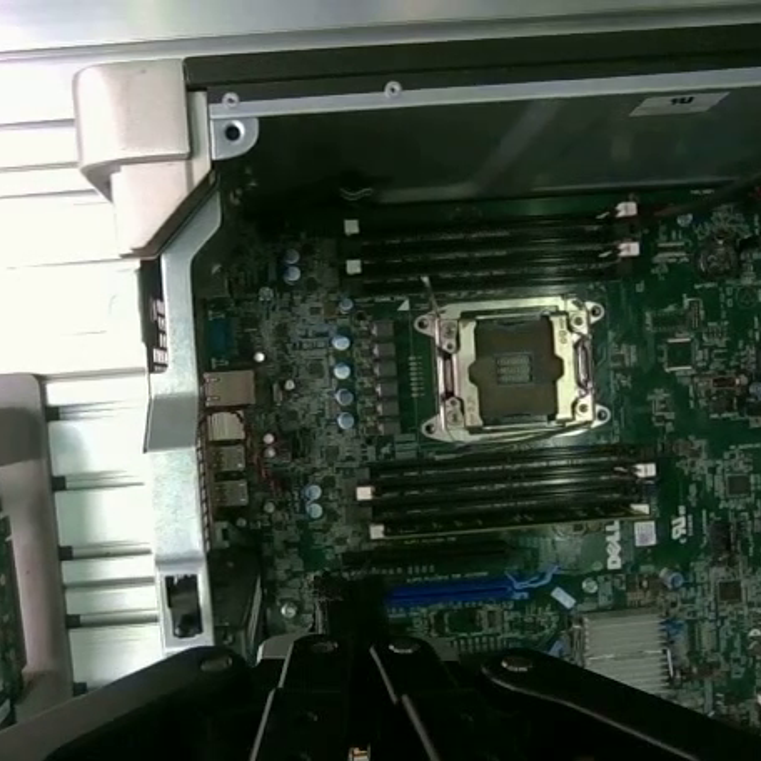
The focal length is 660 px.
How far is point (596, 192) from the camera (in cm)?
34.5
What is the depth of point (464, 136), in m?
0.246
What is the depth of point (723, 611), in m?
0.359
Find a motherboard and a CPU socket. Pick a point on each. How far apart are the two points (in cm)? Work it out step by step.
Motherboard: pixel (493, 409), depth ≈ 35.0 cm
CPU socket: pixel (516, 376), depth ≈ 34.9 cm
Offset in the image plane ≈ 2.2 cm
Depth offset = 35.0 - 34.9 = 0.1 cm
Total distance = sqrt(offset in the image plane^2 + depth offset^2) = sqrt(2.2^2 + 0.1^2) = 2.2 cm
